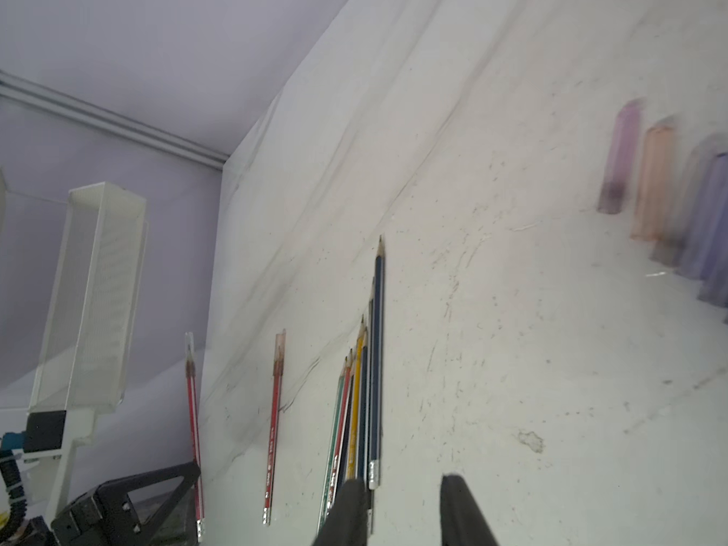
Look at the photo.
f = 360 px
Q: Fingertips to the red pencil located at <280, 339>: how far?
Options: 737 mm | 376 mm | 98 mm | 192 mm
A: 376 mm
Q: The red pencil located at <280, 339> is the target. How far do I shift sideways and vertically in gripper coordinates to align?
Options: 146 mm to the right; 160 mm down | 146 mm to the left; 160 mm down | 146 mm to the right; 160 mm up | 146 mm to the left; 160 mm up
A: 146 mm to the left; 160 mm down
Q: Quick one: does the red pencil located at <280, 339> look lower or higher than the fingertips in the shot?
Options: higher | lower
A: higher
